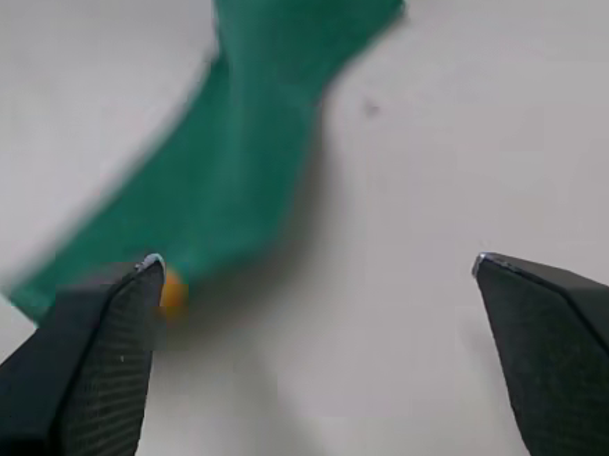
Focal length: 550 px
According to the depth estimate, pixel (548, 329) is 8 centimeters from the camera.
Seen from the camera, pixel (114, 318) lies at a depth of 7 centimeters.
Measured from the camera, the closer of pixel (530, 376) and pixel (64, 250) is pixel (530, 376).
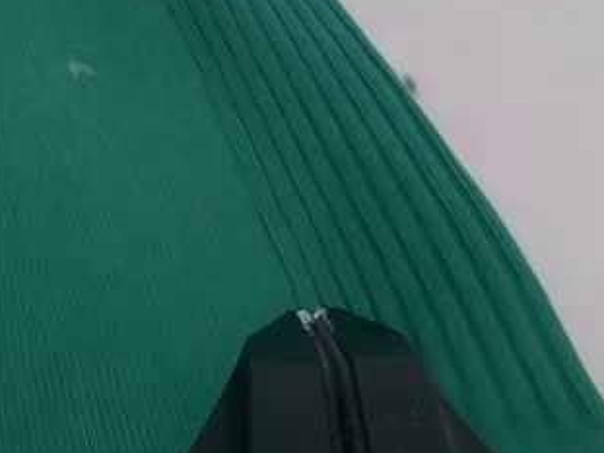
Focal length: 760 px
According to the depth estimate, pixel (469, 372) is 10 centimeters from the camera.
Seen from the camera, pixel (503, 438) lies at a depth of 9 centimeters.
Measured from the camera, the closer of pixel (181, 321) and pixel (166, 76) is pixel (181, 321).
